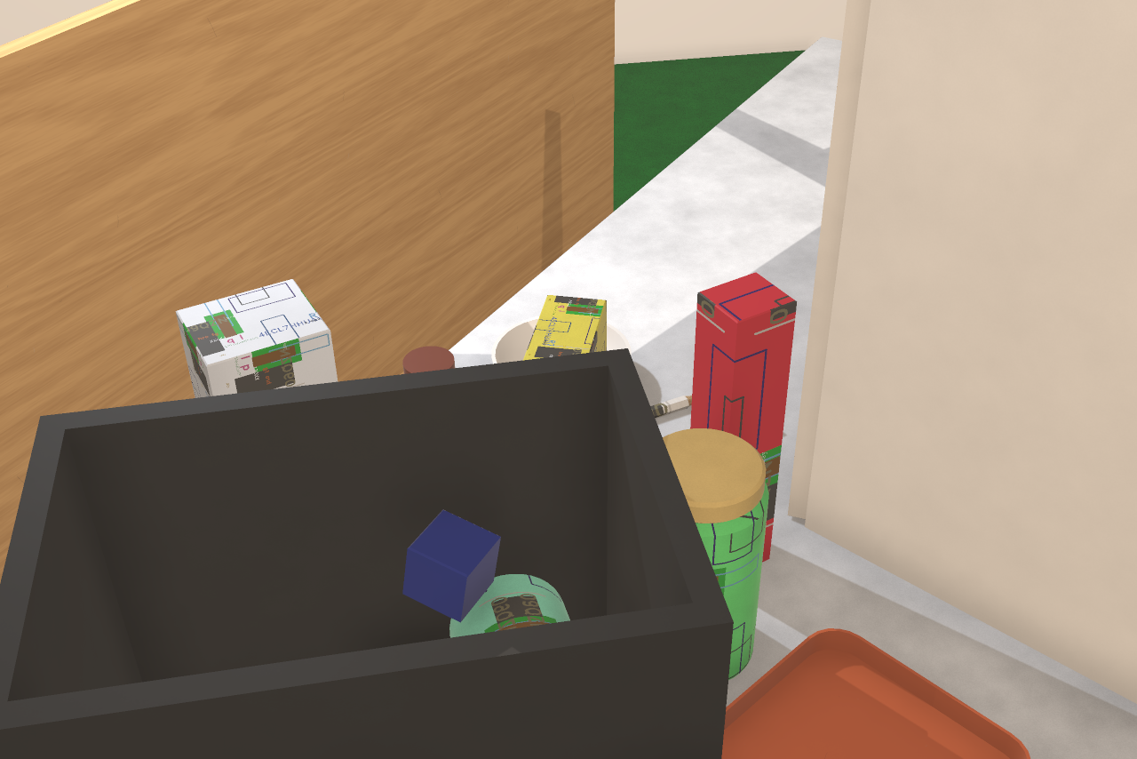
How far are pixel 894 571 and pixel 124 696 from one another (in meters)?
0.525

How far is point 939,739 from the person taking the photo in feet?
2.458

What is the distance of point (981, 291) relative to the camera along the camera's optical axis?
2.347 feet

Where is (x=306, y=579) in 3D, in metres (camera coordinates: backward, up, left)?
(-0.727, -0.111, 0.146)

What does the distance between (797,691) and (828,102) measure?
85.9 centimetres

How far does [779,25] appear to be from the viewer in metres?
3.778

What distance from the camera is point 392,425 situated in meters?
0.676

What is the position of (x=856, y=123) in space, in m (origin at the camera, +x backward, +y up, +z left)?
(-0.721, 0.141, -0.160)

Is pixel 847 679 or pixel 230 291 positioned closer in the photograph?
pixel 847 679

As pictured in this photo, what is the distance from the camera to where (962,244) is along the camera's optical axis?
71.0 cm

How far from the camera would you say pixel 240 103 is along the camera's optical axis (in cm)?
121.3

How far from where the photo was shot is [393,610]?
75.3 cm

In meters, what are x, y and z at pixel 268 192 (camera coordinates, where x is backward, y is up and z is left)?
(-1.283, 0.184, 0.295)

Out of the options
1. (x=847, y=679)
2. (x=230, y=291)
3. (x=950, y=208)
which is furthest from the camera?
(x=230, y=291)

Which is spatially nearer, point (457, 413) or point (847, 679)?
point (457, 413)

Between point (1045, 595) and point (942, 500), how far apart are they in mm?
82

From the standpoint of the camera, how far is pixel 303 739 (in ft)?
1.727

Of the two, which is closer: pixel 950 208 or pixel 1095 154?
pixel 1095 154

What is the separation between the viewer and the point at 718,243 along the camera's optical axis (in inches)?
47.73

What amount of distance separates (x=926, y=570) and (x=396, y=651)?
437 millimetres

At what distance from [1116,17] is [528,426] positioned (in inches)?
13.62

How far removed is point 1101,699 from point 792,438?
29.1 centimetres

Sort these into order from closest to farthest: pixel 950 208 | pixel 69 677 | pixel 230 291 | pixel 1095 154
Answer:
pixel 69 677, pixel 1095 154, pixel 950 208, pixel 230 291
